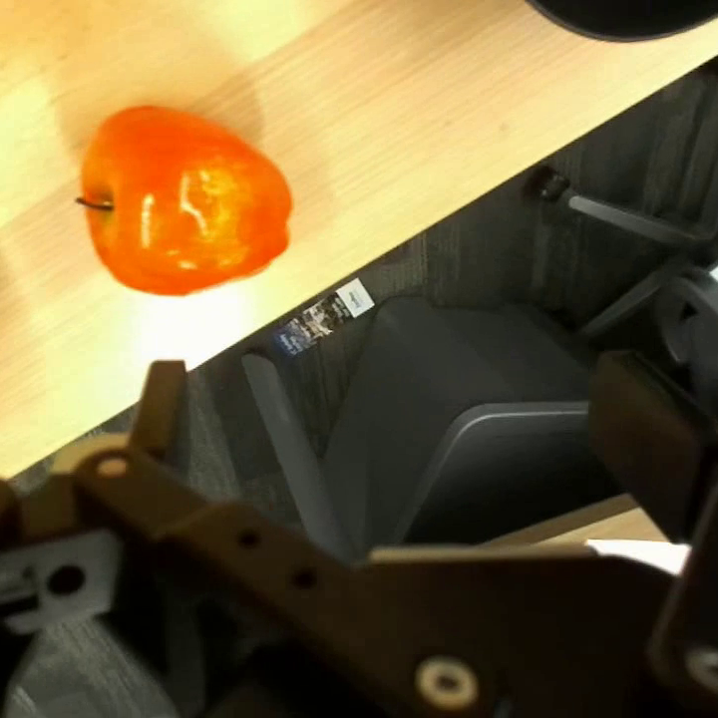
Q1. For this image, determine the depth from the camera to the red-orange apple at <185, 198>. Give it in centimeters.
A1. Approximately 26.5 centimeters.

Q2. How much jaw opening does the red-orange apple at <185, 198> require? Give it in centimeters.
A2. About 8.2 centimeters.

